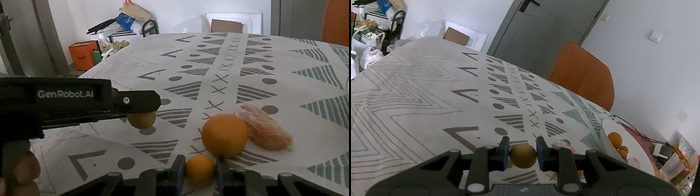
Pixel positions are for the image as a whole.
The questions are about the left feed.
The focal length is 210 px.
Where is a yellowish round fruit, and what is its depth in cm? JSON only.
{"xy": [141, 120], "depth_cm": 17.9}
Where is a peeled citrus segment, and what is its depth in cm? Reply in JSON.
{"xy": [265, 131], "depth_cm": 17.8}
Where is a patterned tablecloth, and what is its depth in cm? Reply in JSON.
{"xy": [252, 65], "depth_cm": 30.0}
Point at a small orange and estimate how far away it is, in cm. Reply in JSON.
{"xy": [200, 170], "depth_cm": 12.0}
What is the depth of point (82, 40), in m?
2.153
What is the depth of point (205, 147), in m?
0.174
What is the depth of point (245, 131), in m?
0.172
